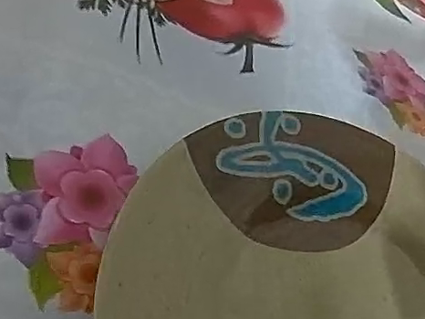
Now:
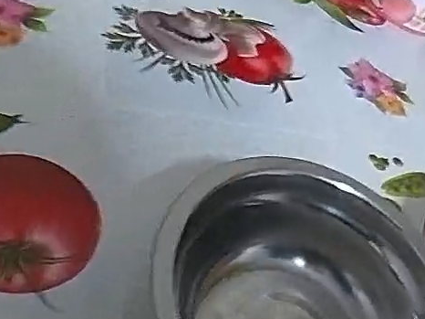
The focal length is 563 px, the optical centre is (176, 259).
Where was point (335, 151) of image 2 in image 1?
out of view
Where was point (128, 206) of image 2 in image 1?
out of view
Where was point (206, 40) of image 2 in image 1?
out of view
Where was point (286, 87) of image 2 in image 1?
out of view
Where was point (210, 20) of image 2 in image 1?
out of view
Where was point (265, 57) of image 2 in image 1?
out of view
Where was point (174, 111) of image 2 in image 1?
out of view
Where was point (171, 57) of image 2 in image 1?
out of view
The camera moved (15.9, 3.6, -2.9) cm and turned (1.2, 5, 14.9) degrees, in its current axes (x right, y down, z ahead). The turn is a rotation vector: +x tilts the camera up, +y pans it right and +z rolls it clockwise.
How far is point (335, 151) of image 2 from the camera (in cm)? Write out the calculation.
Match in image 1: out of view, so can't triangulate
Depth by eye ≈ 29.5 cm
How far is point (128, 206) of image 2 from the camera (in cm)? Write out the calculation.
Match in image 1: out of view, so can't triangulate
Depth by eye ≈ 23.5 cm
